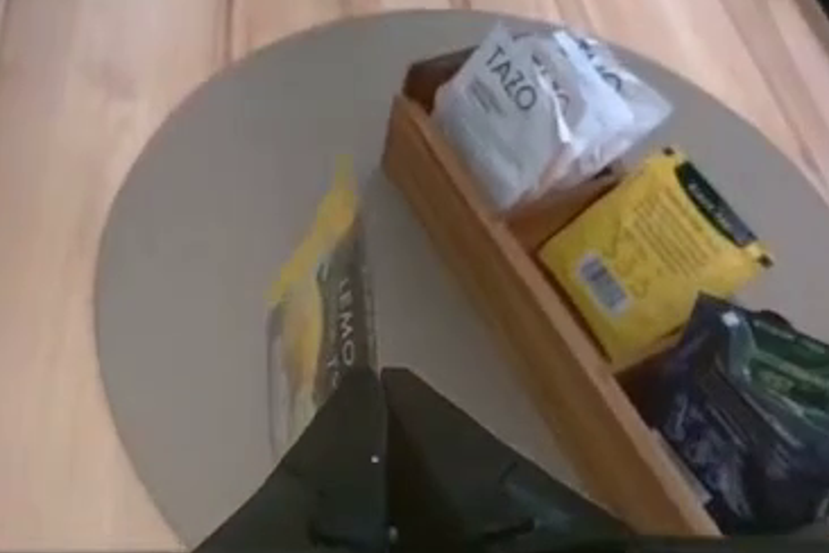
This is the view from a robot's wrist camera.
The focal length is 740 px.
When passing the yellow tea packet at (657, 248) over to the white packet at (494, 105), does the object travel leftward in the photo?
yes
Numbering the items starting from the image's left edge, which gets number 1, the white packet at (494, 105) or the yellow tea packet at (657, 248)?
the white packet
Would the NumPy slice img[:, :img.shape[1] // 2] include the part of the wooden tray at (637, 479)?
no
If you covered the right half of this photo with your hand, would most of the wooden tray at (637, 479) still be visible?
no
